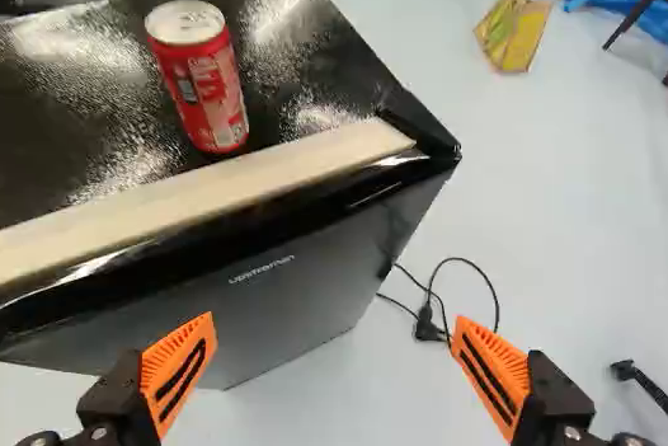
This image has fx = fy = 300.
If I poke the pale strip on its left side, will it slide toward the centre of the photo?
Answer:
yes
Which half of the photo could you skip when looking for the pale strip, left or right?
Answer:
right
